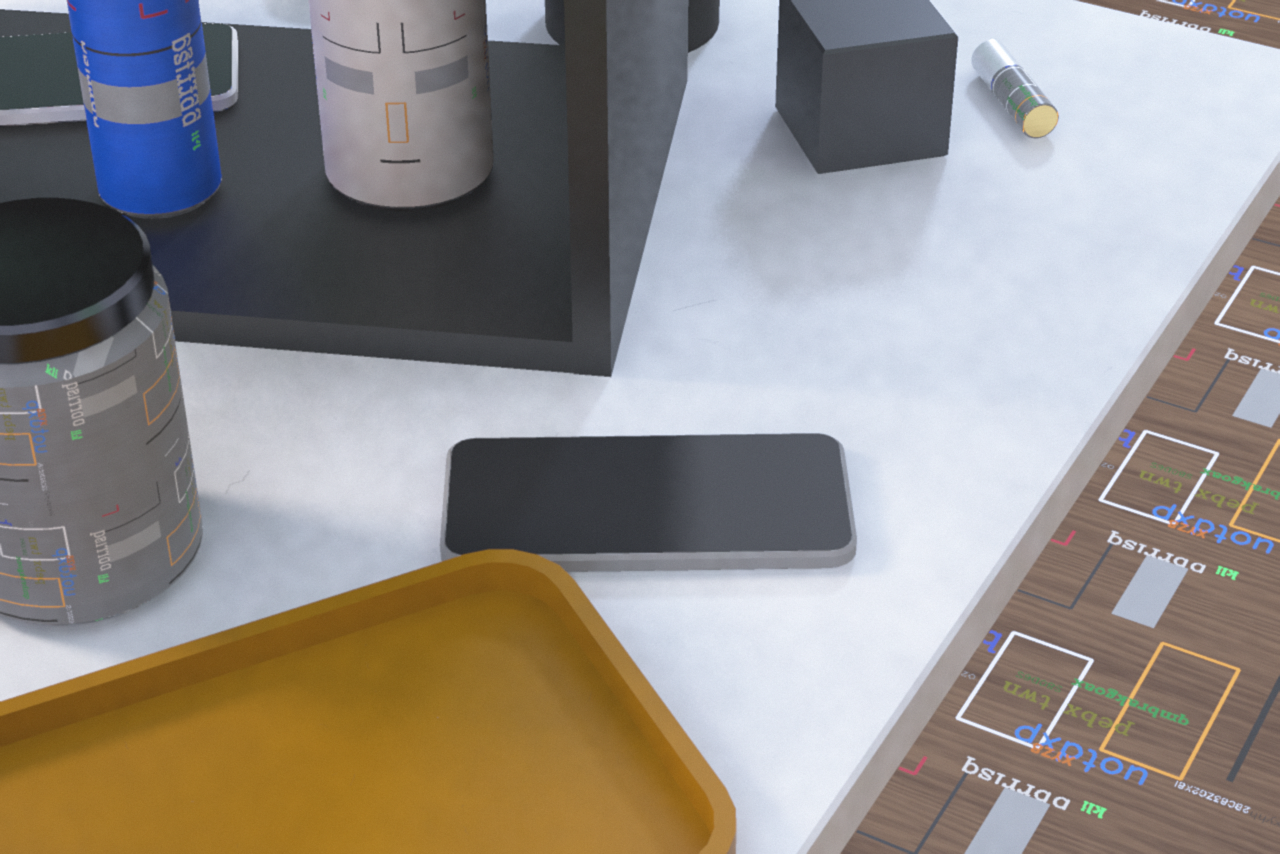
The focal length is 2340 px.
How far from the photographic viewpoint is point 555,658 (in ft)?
2.634

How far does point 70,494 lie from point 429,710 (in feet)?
0.458

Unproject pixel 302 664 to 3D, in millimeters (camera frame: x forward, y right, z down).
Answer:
(801, -115, 81)

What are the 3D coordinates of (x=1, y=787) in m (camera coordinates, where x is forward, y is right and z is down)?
(0.755, -0.206, 0.116)

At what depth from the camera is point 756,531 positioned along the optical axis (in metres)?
0.848

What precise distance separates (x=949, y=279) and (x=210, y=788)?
0.403m

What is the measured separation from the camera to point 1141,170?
3.492ft

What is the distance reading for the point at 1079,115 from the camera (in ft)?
3.624

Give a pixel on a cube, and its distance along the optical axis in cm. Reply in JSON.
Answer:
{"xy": [865, 80], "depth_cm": 103.8}

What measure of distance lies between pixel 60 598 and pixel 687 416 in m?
0.253

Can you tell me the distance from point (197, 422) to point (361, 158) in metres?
0.147

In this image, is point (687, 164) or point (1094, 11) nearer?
point (687, 164)

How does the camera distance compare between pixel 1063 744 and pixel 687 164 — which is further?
pixel 1063 744

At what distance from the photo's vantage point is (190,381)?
0.937 metres

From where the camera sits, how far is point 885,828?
1962mm

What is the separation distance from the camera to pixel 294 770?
2.496 feet

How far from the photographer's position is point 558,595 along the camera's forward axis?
0.814 metres

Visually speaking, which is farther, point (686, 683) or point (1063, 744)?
point (1063, 744)

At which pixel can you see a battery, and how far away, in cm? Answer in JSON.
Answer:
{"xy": [1015, 89], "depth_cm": 109.1}
